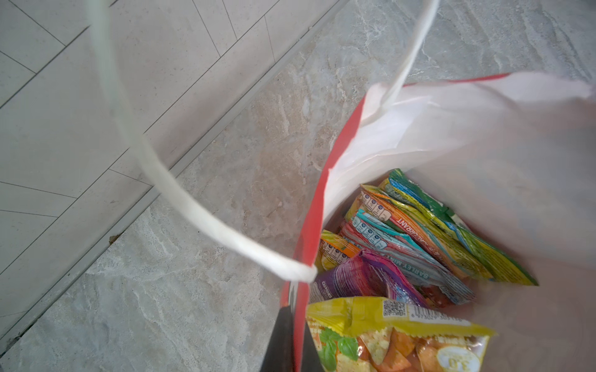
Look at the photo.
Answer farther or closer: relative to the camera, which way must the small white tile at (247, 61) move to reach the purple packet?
closer
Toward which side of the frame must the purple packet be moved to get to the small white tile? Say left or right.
left
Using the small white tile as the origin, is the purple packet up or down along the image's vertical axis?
down
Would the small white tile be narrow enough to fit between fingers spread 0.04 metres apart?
no
